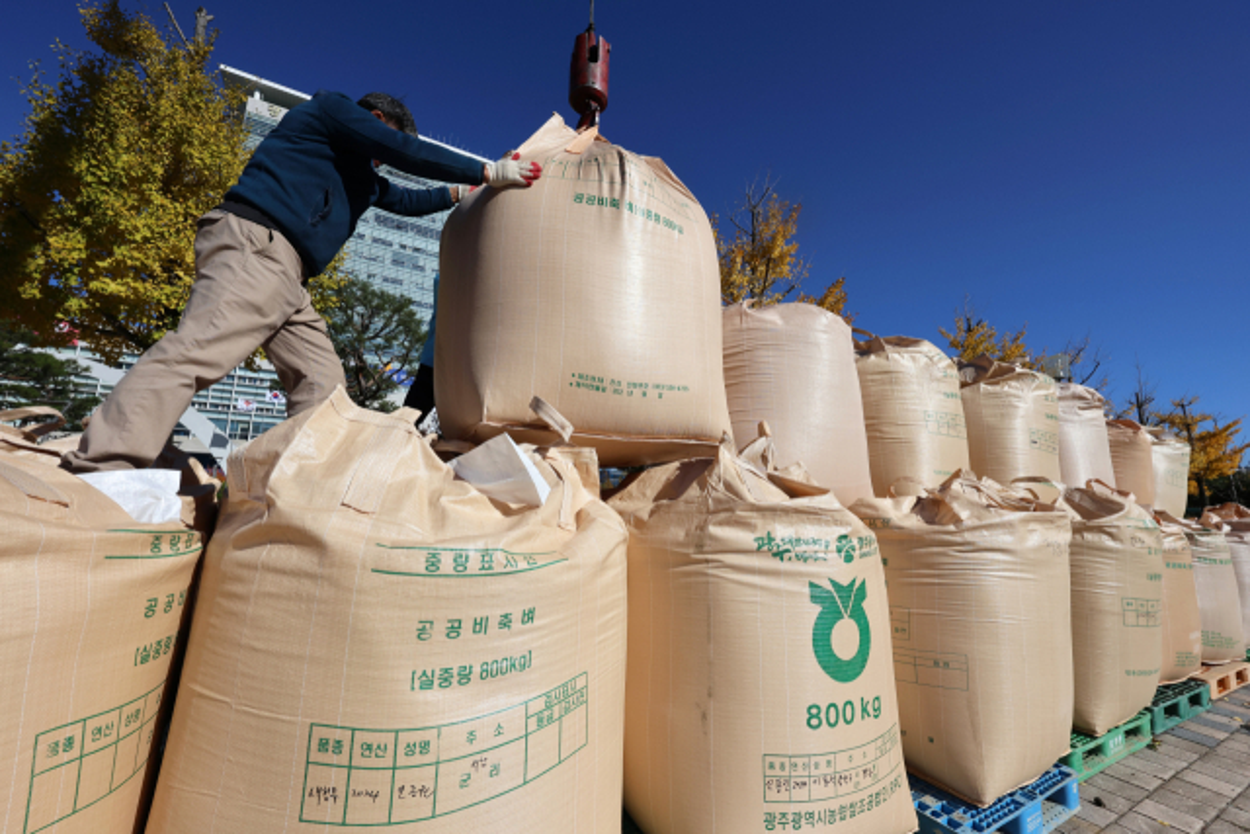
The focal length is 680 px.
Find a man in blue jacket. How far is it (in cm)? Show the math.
Pixel: (280, 264)
Endpoints: (88, 471), (413, 124)
Apparent span = sqrt((413 - 88)^2 + (471 - 124)^2) = 475 px
True span: about 151.1 cm
Depth = focal length * true span / apparent span = 680 * 151.1 / 475 = 216.3 cm
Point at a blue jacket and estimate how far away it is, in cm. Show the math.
Pixel: (340, 174)
Endpoints: (227, 194), (479, 161)
Apparent span = sqrt((479 - 227)^2 + (194 - 161)^2) = 254 px
True span: about 84.8 cm
Depth = focal length * true span / apparent span = 680 * 84.8 / 254 = 227.0 cm
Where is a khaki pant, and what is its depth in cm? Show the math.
Pixel: (217, 344)
Endpoints: (73, 471), (299, 264)
Apparent span = sqrt((299 - 73)^2 + (471 - 264)^2) = 306 px
True span: about 89.9 cm
Depth = focal length * true span / apparent span = 680 * 89.9 / 306 = 199.8 cm
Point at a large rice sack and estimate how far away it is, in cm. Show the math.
Pixel: (583, 307)
Endpoints: (532, 139), (633, 463)
Apparent span = sqrt((633 - 532)^2 + (463 - 139)^2) = 339 px
True span: about 109.0 cm
Depth = focal length * true span / apparent span = 680 * 109.0 / 339 = 218.6 cm
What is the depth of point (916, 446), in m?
3.297
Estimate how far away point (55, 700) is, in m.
1.273
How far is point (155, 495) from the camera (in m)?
1.535
